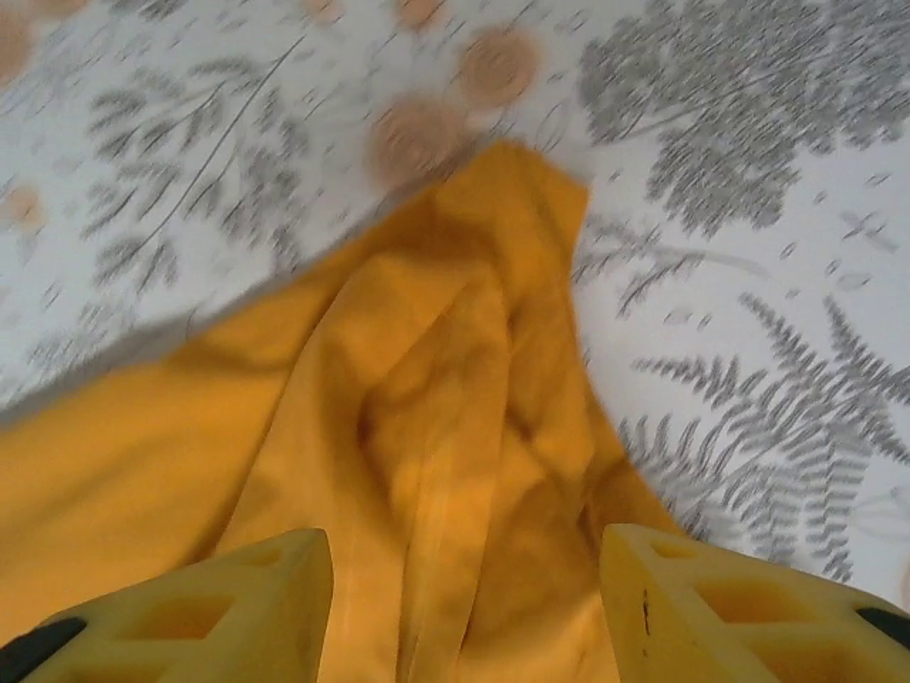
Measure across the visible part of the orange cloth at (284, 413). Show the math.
Real span ≈ 19.4 cm
Edge pixels: (41, 413), (600, 413)
Span in the image = 600 - 41 = 559 px
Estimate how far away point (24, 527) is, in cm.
19.2
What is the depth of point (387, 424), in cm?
17.2
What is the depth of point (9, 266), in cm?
21.2
